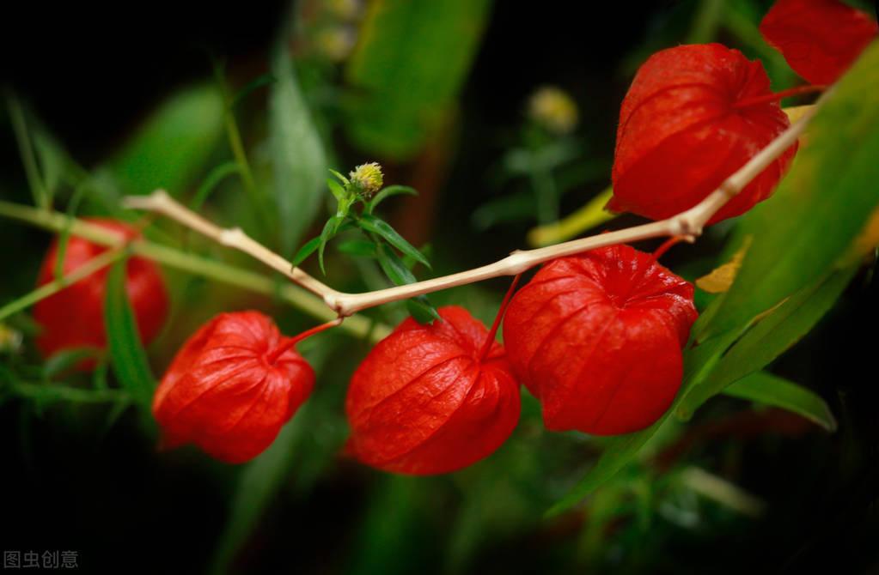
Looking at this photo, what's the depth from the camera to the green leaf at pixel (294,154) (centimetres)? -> The depth is 27.2 cm.
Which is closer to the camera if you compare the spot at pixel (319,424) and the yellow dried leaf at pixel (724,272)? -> Pretty sure it's the yellow dried leaf at pixel (724,272).
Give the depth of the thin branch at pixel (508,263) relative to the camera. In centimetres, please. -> 19.3 cm.
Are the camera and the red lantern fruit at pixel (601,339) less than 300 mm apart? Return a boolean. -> True
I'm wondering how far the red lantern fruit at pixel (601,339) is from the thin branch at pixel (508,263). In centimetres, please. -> approx 2.6 cm
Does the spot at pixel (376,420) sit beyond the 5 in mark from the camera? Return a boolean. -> True
